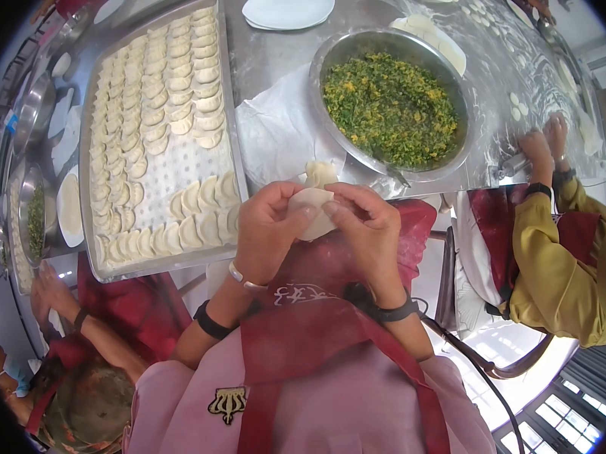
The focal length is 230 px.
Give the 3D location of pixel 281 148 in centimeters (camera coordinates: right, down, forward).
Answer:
(-3.5, -12.7, 36.5)

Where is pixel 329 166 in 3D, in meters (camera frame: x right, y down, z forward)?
(0.043, -0.099, 0.368)

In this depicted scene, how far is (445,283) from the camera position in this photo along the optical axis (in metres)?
0.608

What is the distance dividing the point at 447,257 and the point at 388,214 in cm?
50.1

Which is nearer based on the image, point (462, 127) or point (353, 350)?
point (353, 350)

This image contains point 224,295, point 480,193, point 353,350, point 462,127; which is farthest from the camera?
point 480,193

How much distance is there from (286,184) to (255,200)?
0.041 meters

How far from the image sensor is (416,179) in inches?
11.71

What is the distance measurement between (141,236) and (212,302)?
0.227 meters

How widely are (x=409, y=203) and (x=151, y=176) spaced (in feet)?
1.763

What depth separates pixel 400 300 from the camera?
26.4cm

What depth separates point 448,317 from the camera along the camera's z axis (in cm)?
59.1

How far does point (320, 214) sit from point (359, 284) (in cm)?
12.6

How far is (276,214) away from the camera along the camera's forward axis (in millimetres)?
287

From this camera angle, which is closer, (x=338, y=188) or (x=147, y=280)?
(x=338, y=188)

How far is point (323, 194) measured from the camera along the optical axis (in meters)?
0.266

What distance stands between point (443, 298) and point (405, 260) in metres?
0.311

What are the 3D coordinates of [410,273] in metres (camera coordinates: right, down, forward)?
(0.223, 0.098, 0.443)

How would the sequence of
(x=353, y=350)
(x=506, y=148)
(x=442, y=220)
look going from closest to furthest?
1. (x=353, y=350)
2. (x=506, y=148)
3. (x=442, y=220)

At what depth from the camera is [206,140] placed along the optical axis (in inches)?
13.61

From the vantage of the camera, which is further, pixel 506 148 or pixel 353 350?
pixel 506 148

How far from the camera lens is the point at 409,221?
0.472 metres

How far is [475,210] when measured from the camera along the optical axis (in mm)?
466
